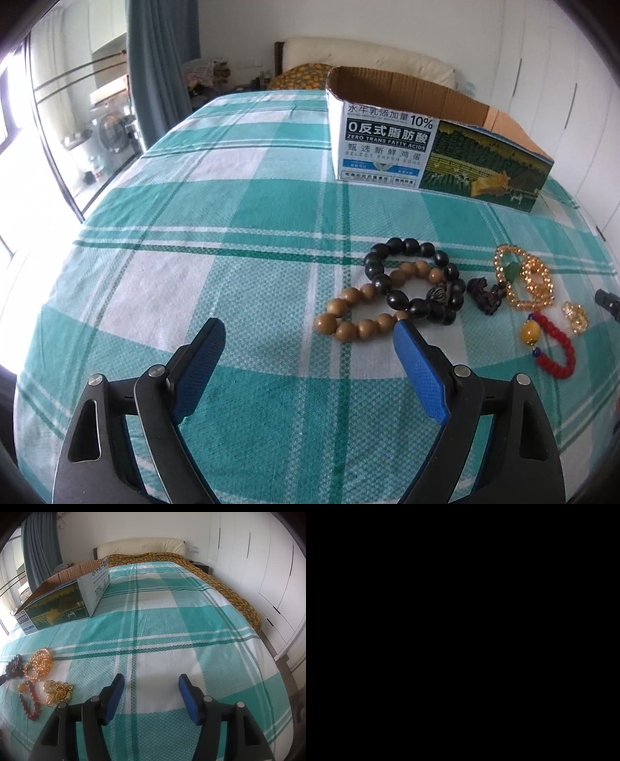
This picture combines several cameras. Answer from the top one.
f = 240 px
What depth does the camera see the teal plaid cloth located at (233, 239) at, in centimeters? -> about 17 cm
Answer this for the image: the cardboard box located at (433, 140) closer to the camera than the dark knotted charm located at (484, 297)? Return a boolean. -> false
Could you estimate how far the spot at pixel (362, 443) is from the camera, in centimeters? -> about 9 cm
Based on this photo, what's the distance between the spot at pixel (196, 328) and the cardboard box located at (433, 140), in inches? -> about 9 in
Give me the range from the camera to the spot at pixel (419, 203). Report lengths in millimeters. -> about 204 mm
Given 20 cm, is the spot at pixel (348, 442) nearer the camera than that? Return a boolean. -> true
